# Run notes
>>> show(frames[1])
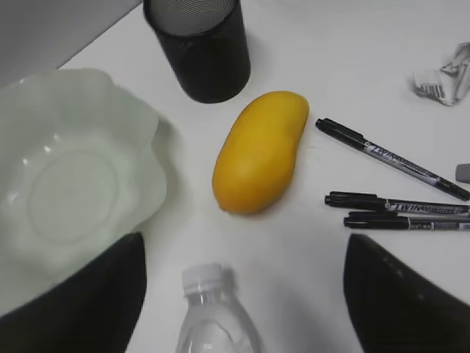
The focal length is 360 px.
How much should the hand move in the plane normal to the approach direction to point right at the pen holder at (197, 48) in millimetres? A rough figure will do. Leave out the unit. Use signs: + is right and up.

(-34, 58)

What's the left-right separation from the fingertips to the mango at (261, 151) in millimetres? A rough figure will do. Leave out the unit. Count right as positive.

17

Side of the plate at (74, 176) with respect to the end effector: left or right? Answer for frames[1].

left

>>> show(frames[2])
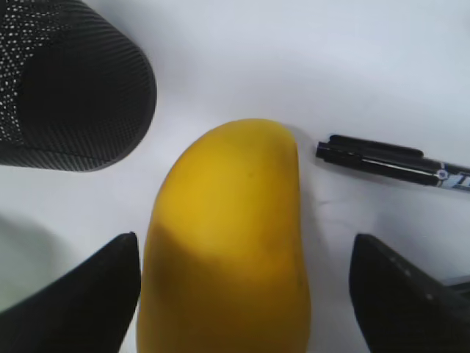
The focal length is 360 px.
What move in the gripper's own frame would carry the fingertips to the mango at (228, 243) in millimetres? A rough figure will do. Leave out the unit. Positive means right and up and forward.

(-5, 19, -14)

